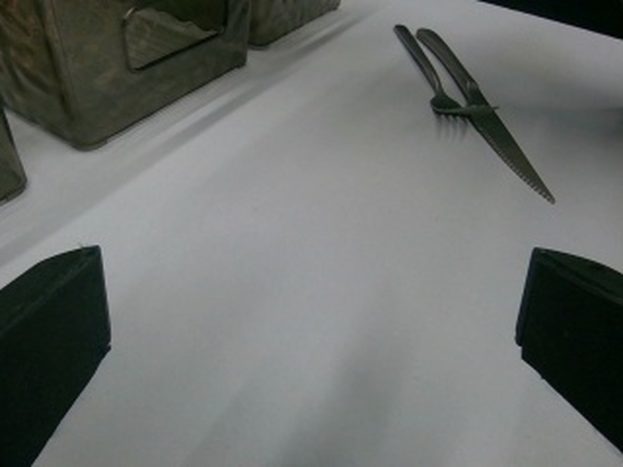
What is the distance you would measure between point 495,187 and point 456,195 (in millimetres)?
29

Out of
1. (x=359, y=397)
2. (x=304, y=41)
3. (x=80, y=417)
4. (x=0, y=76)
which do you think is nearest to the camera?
(x=80, y=417)

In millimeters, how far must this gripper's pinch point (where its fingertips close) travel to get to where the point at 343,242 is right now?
89

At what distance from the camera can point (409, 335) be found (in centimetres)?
17.3

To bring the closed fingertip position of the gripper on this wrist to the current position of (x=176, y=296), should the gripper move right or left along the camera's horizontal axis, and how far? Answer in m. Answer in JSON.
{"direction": "left", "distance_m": 0.053}

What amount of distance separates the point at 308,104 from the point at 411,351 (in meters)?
0.18

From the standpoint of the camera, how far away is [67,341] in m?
0.07

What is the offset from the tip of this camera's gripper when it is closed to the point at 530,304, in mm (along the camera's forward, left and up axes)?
(-32, -41, -6)

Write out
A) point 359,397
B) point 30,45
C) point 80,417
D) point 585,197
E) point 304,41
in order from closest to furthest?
1. point 80,417
2. point 359,397
3. point 30,45
4. point 585,197
5. point 304,41

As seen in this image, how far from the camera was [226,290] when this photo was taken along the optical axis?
0.560 ft

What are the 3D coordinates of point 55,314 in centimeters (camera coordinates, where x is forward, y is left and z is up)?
(6.5, 4.2, -1.3)

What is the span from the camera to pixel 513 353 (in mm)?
177

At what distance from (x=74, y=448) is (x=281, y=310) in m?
0.08

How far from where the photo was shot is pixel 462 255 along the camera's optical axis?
21.0 cm

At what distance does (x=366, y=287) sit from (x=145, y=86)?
16.0 cm

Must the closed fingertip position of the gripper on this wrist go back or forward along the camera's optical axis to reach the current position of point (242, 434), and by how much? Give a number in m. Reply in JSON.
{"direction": "forward", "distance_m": 0.021}

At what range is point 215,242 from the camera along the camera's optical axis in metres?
0.19

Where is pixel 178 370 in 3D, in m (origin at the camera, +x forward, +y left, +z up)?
(0.144, 0.047, -0.048)

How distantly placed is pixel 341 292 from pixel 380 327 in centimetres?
2.1

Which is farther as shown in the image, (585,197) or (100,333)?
(585,197)

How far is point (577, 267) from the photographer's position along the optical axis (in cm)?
7.6

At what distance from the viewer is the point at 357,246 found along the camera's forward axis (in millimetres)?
202

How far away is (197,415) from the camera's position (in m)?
0.14

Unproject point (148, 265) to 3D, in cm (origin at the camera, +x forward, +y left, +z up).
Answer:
(17.2, 6.8, -1.3)

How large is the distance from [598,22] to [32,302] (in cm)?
59.4

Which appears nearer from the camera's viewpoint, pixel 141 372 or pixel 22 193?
pixel 141 372

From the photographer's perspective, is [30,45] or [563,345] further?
[30,45]
